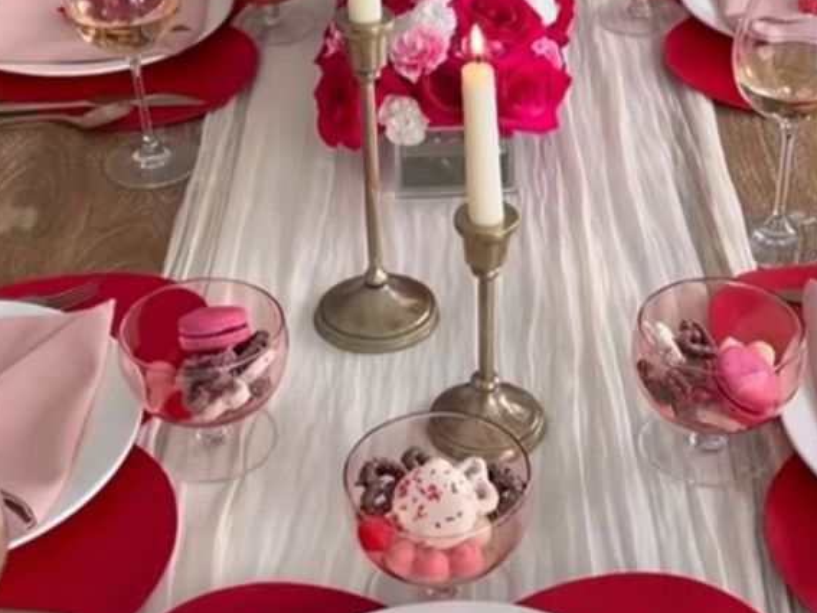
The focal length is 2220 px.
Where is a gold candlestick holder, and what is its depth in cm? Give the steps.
Position in the image: (378, 290)
Endpoints: (363, 22), (378, 352)
Span in pixels = sqrt((378 - 363)^2 + (352 - 22)^2) = 330 px
Real span: about 21.2 cm
Distance from the camera = focal length * real span / span in pixels = 2220 * 21.2 / 330 = 142.6 cm
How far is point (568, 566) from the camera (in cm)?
123.1
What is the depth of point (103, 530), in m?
1.269
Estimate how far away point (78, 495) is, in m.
1.274
